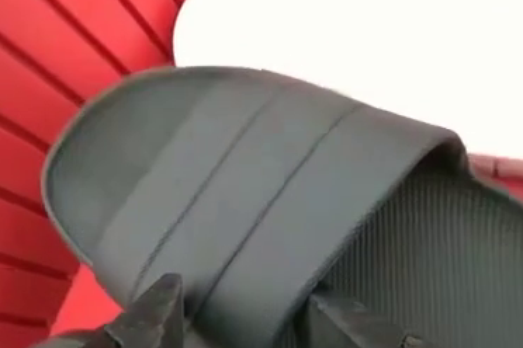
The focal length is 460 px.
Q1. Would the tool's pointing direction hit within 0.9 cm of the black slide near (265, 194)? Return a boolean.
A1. false

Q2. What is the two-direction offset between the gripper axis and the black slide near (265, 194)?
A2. right: 0.6 cm / up: 2.1 cm

